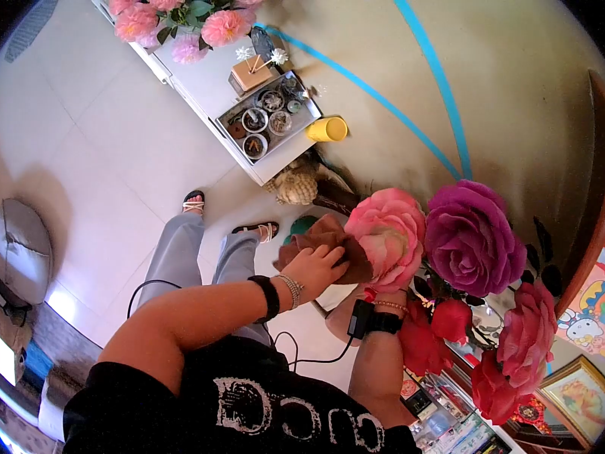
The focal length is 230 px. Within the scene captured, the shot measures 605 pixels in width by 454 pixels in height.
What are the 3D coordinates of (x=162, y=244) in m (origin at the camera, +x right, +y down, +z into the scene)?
(-0.485, 0.053, 0.706)

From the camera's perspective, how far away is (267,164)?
811mm

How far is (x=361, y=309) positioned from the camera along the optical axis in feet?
1.289

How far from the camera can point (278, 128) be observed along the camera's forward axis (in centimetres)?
74.6

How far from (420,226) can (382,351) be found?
22.6 cm

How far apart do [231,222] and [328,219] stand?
73.0 cm

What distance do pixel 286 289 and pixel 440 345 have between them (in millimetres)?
336

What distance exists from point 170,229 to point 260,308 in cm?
70.3

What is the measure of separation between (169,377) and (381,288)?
1.203 feet

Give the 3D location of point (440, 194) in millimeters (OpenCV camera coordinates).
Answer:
(233, -60, 343)

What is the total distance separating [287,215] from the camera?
123.3cm

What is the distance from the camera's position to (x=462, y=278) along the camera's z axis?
0.918 feet

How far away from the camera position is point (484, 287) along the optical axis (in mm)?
250

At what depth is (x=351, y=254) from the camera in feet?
1.401

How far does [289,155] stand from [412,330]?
0.705 meters

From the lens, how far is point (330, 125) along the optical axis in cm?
68.1

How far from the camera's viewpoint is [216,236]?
1.088 m

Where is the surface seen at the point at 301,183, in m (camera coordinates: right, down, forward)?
(-0.005, -0.183, 0.961)
